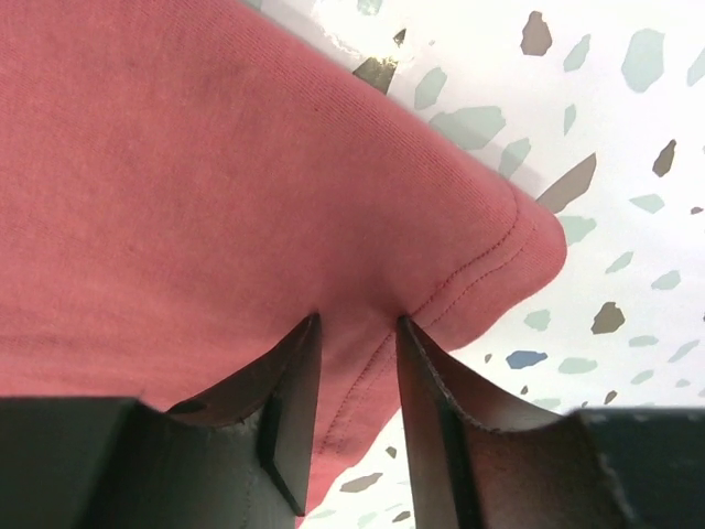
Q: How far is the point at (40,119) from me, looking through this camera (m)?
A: 0.104 m
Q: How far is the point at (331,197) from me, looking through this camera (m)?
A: 0.126 m
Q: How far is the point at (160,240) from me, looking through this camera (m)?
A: 0.126 m
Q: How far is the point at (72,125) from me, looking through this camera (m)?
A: 0.106 m
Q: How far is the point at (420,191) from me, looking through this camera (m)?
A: 0.126 m
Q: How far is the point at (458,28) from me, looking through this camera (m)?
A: 0.109 m
